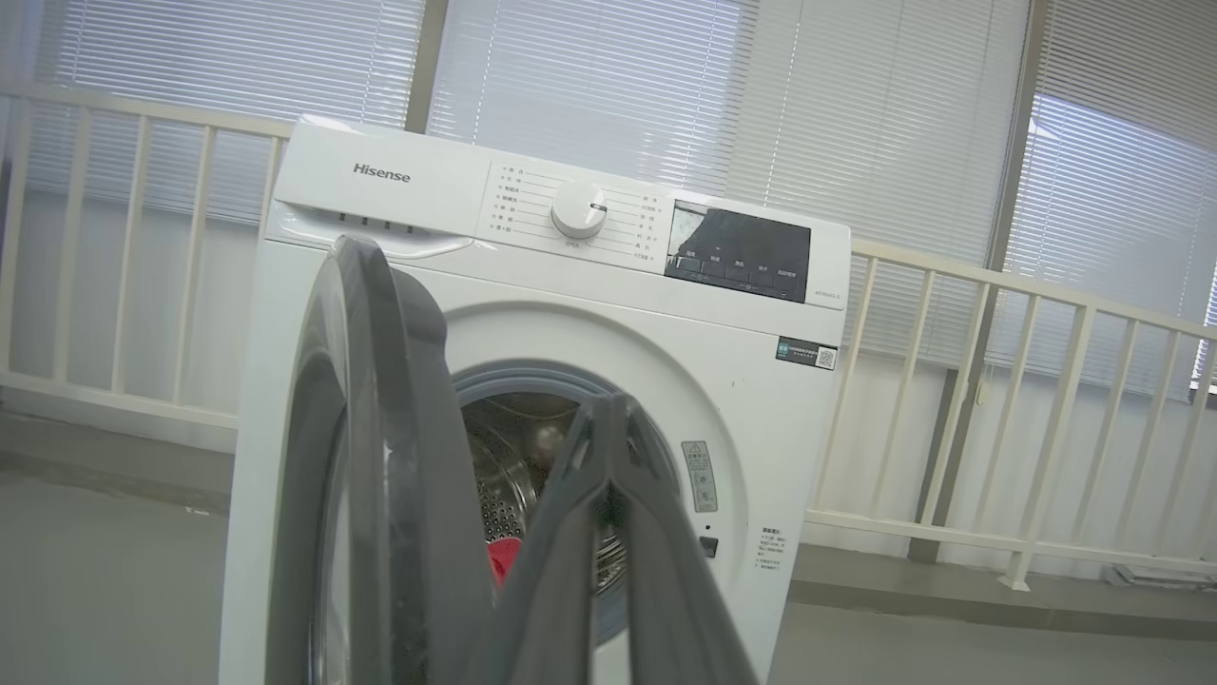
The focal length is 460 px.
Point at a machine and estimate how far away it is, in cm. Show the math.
Position in the image: (606, 283)
Endpoints: (241, 397), (813, 477)
Apparent size = sqrt((813 - 241)^2 + (477 - 397)^2) = 578 px
True size: about 56.6 cm
Depth = focal length * true size / apparent size = 460 * 56.6 / 578 = 45.0 cm
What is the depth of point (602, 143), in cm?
111.1
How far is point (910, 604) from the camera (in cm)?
117.1
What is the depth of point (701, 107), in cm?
111.0
